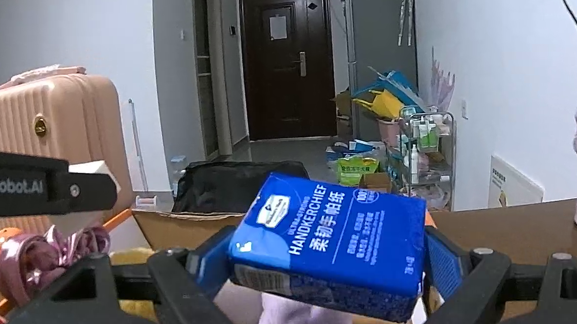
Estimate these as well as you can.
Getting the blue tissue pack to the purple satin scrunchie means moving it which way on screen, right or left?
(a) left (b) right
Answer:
a
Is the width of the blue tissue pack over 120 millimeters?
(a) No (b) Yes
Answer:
a
